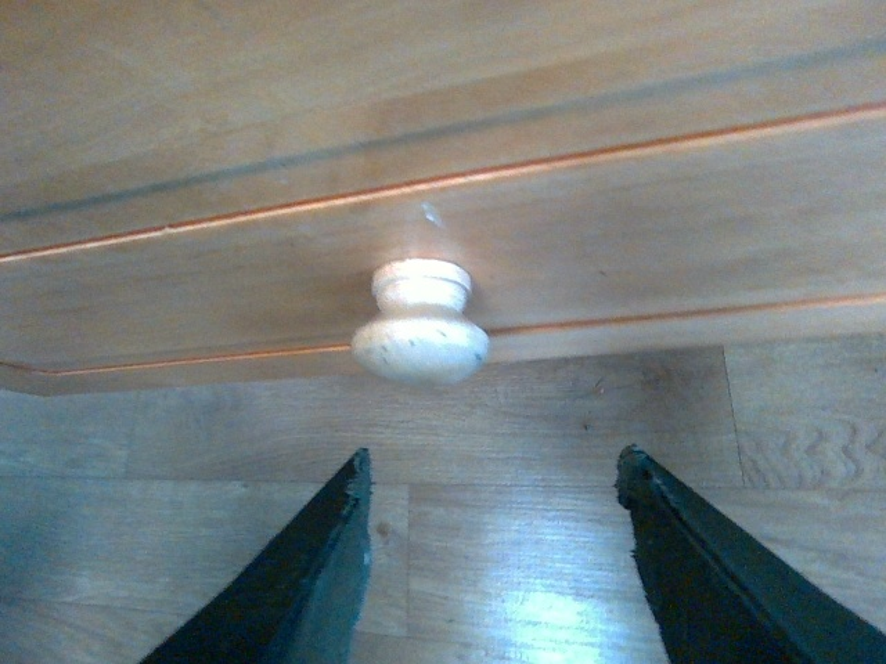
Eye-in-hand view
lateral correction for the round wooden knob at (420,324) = left
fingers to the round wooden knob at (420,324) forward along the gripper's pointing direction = 10 millimetres
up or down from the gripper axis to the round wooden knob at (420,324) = up
